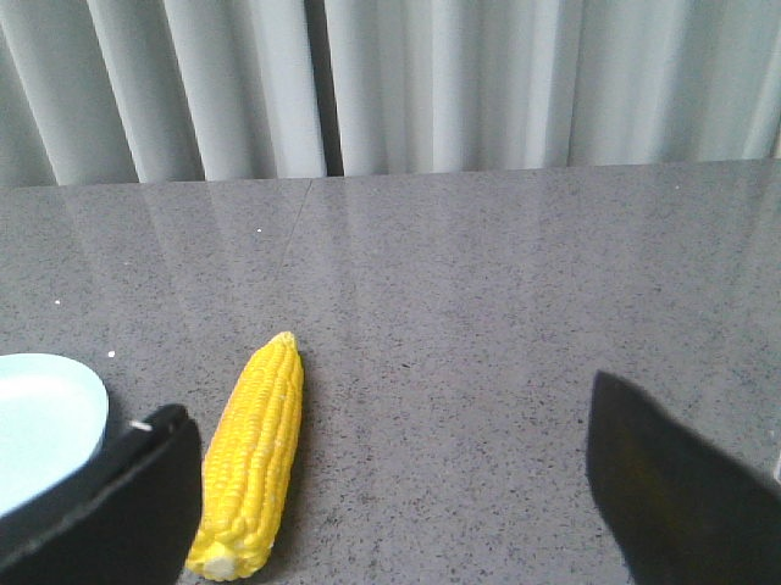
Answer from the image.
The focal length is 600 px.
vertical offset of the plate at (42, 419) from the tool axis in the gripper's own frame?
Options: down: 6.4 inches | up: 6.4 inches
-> down: 6.4 inches
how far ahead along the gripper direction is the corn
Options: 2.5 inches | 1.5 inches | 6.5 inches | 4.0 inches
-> 6.5 inches
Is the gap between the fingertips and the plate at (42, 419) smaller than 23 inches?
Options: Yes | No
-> Yes
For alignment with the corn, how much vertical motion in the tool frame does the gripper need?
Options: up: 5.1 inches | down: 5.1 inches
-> down: 5.1 inches
